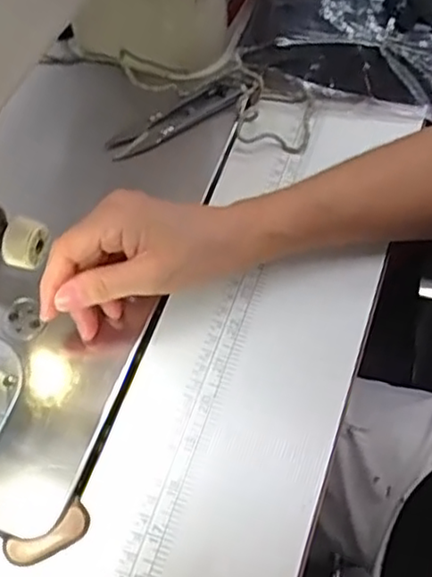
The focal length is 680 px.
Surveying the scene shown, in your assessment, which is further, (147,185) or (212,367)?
(147,185)

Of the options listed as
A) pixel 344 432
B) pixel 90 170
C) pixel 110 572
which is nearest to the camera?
pixel 110 572

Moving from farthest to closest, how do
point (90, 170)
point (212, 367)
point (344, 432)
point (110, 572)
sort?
point (344, 432), point (90, 170), point (212, 367), point (110, 572)

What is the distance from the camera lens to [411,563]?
579mm

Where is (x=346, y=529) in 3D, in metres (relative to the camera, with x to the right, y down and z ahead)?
(0.112, 0.207, 0.564)

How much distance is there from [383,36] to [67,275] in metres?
0.279

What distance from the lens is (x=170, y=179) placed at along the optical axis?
18.92 inches

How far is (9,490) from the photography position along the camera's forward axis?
432 millimetres

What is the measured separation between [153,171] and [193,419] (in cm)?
18.6

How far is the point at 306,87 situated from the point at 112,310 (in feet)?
0.702

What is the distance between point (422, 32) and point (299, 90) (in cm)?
9.6

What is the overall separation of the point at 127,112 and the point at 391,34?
7.51 inches

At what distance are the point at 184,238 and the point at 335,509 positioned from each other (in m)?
0.307

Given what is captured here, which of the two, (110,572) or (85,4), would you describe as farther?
(85,4)

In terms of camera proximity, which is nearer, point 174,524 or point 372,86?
point 174,524

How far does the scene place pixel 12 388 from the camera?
38.5 cm

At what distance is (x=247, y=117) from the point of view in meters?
0.471

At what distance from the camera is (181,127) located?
0.477m

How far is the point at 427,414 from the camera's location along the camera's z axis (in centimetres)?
55.7

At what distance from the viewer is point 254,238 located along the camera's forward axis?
0.384 m

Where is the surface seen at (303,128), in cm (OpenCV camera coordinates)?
(6.0, -10.9, 47.0)

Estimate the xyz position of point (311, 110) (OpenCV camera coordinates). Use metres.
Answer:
(0.068, -0.125, 0.486)

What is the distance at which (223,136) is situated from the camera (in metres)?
0.489
